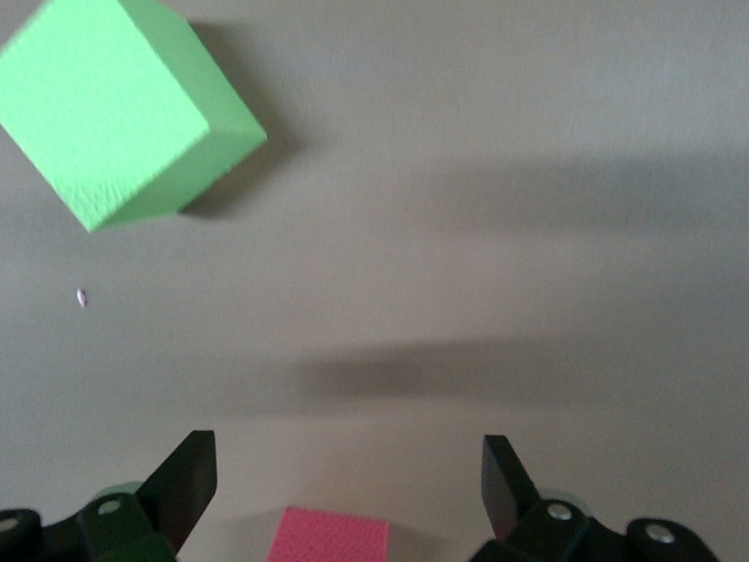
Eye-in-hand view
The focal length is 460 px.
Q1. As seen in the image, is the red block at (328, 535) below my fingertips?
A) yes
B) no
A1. A

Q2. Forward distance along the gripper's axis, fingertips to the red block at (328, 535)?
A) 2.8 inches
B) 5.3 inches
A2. A

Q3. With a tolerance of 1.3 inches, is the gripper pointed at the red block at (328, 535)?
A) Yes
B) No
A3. B

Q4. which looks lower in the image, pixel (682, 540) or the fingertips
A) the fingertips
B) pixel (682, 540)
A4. B

